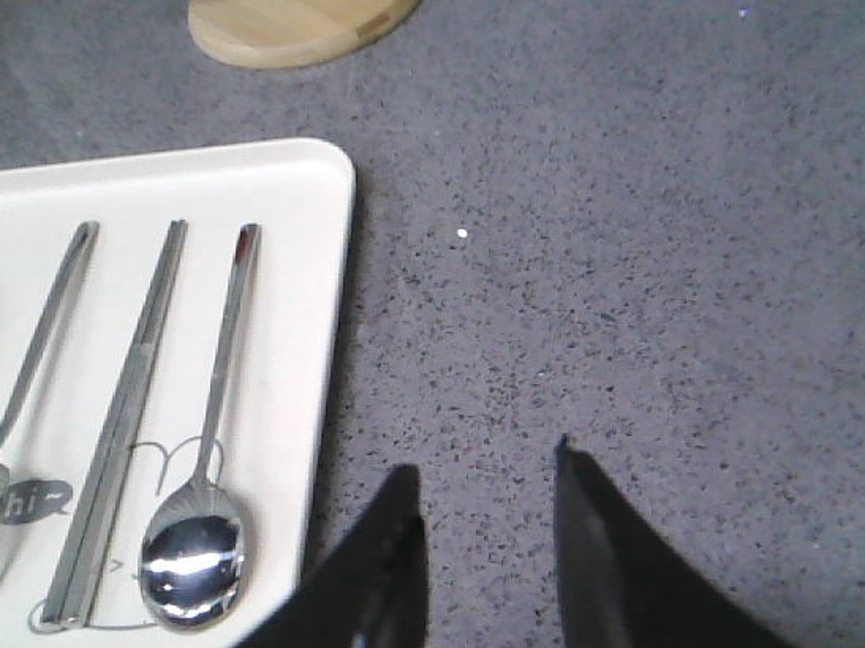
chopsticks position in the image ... x=120, y=414
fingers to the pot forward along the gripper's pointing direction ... not in frame
